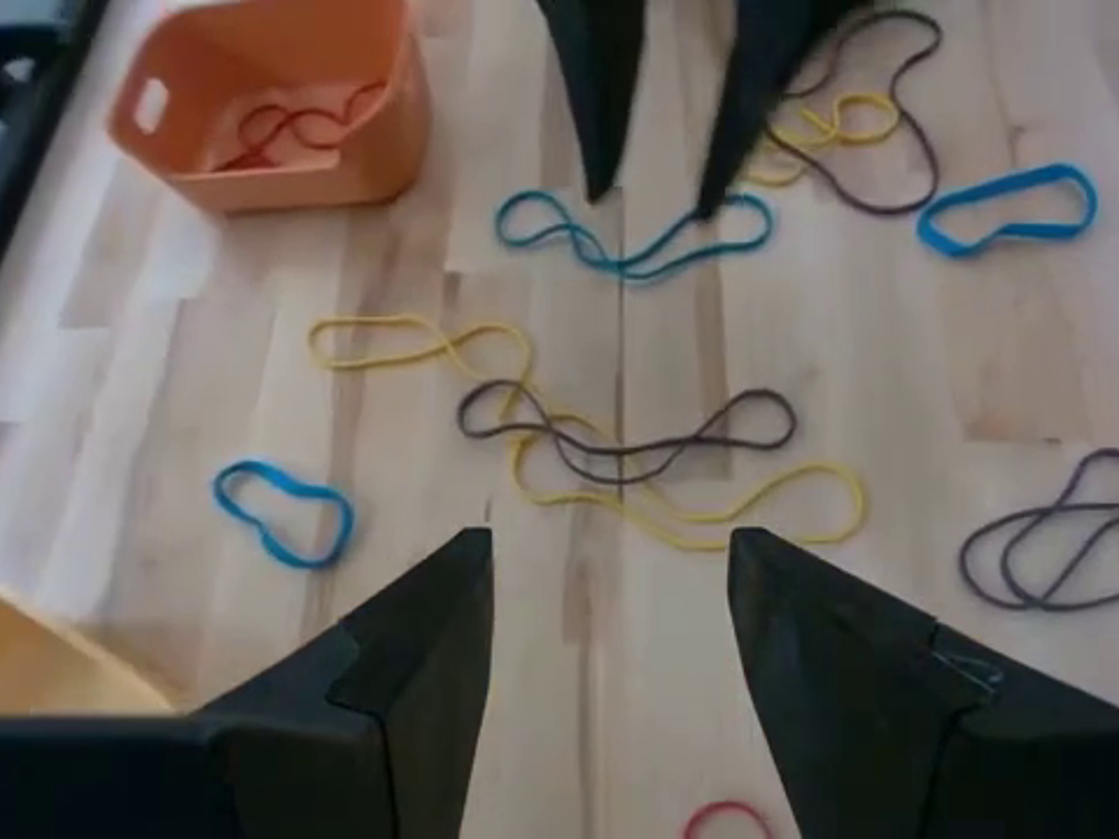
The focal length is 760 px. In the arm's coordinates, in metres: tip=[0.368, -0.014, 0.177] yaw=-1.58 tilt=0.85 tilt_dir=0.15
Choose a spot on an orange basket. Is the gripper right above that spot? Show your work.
Orange basket: pixel (241, 59)
Spot straight below the gripper: (668, 715)
Gap right in the image ≈ -0.208 m
Gap up in the image ≈ 0.349 m
Image right, in the arm's axes = (cos(yaw), sin(yaw)) = (cos(-1.58), sin(-1.58)) = (-0.009, -1.000)
Image up, in the arm's axes = (-sin(yaw), cos(yaw)) = (1.000, -0.009)
Move = gap right × image right + gap up × image up = -0.208 × (-0.009, -1.000) + 0.349 × (1.000, -0.009) = (0.351, 0.205) m
New position = tip + move = (0.368, -0.014) + (0.351, 0.205) = (0.719, 0.191) m
Distance to move = √(0.351² + 0.205²) = 0.406 m
Lined up (within 0.02 m)? 0.406 ≥ 0.02, so no
